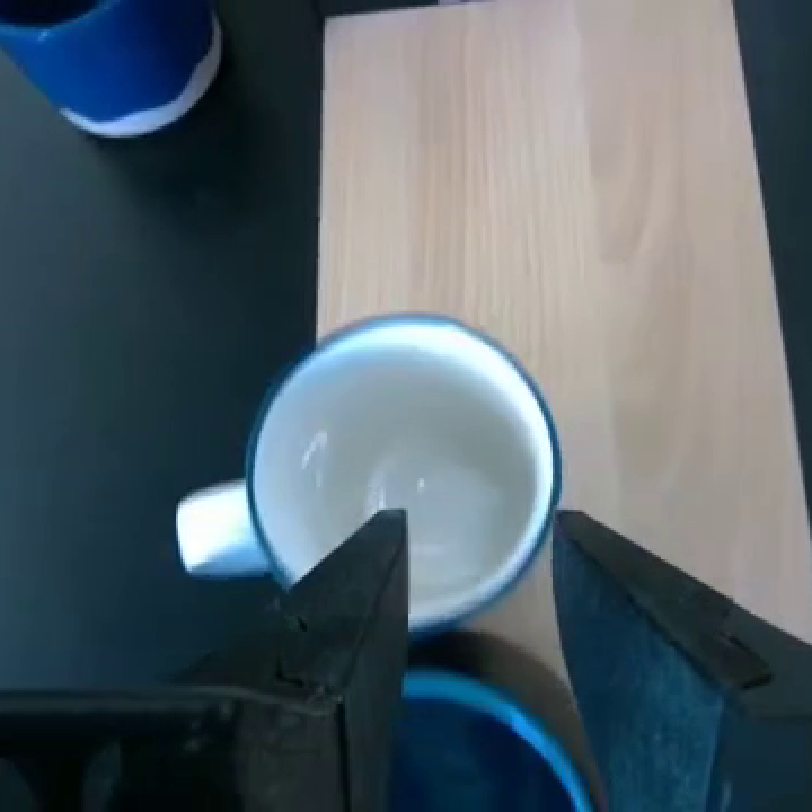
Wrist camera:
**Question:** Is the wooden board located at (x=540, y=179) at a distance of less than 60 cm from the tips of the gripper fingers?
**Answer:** yes

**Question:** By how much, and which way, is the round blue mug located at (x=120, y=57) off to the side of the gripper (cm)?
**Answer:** Around 15.5 cm to the left.

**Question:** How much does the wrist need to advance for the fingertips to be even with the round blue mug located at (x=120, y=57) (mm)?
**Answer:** Close to 296 mm.

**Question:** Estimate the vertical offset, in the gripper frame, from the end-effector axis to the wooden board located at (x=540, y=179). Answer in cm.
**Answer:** You'd move 4.3 cm up.

